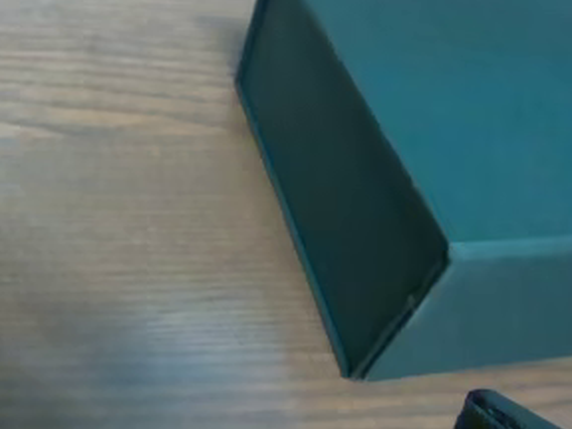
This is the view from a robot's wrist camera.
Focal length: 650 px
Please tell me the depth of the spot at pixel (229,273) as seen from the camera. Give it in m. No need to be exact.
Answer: 0.28 m.
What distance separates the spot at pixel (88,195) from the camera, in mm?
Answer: 281 mm.
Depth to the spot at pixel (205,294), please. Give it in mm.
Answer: 266 mm.
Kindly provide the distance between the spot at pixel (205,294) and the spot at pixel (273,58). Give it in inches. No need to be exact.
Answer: 5 in.
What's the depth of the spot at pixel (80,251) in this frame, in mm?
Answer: 261 mm.
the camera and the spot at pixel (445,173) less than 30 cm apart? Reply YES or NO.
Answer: YES.
